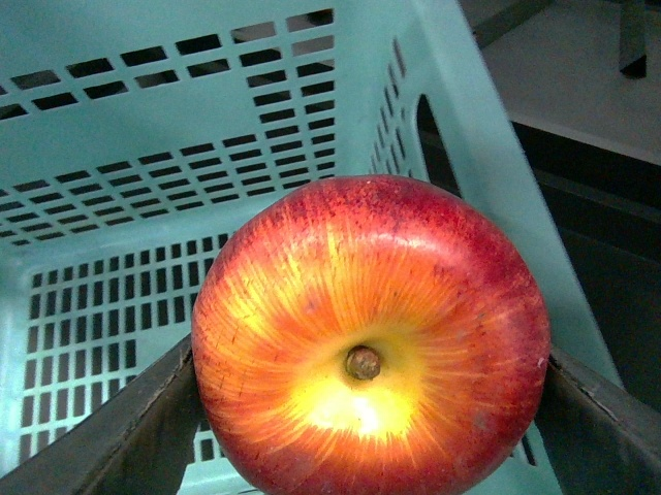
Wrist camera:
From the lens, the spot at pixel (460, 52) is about 15.6 cm away.
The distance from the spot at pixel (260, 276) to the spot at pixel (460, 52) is 13.2 cm.
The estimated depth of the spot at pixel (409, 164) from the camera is 21.3 cm.
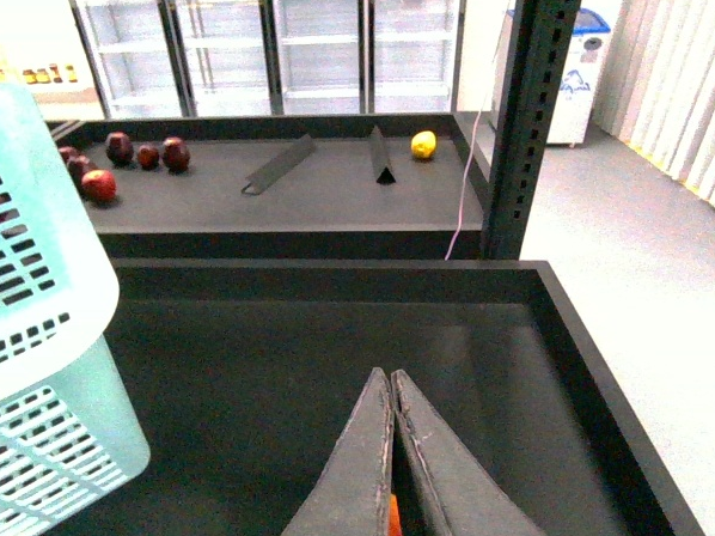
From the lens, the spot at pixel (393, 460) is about 8.8 cm away.
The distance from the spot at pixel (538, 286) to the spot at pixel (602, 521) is 35.3 cm.
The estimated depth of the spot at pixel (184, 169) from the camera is 130.7 cm.
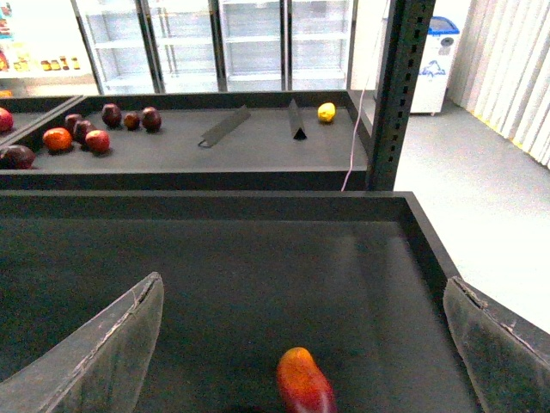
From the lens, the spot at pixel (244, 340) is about 54.8 cm away.
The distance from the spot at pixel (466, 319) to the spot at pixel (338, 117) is 138.3 cm.
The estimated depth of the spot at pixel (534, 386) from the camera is 6.9 cm.
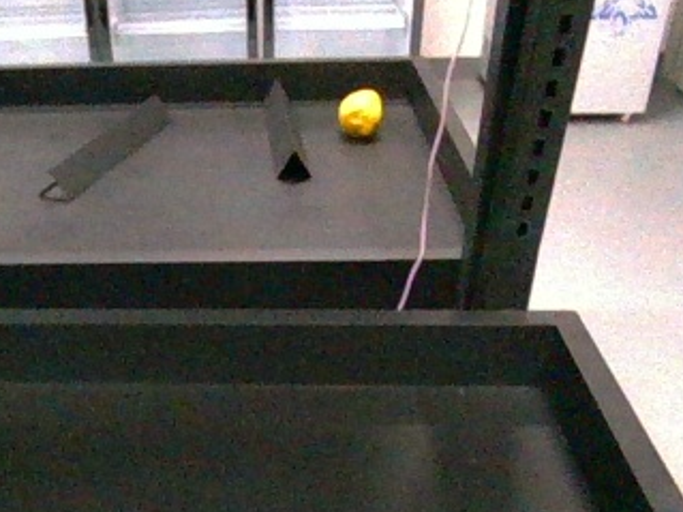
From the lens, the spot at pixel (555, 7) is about 70.4 cm away.
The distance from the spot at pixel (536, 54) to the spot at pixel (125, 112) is 92.7 cm.
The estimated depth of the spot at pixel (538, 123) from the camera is 75.0 cm.
